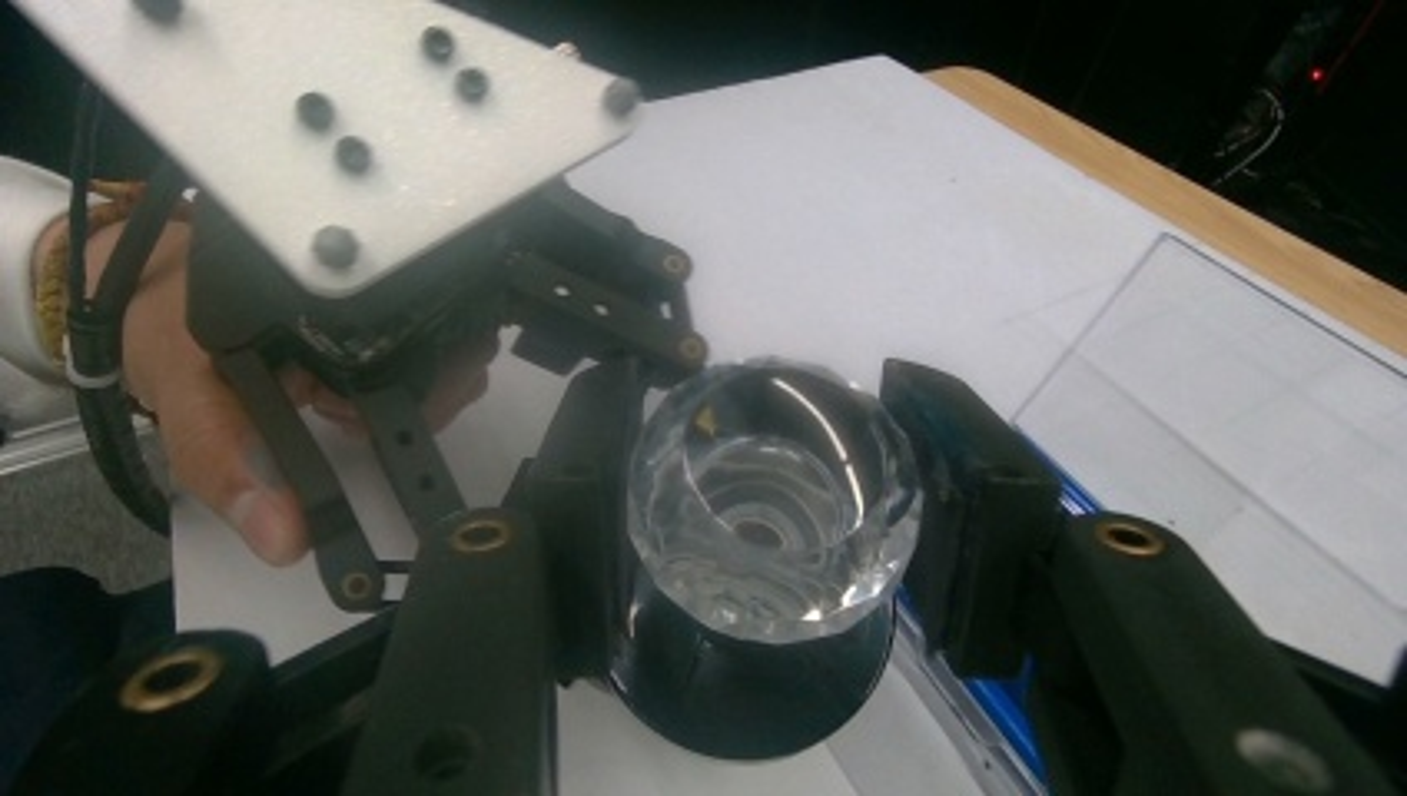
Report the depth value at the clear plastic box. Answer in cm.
22.6 cm.

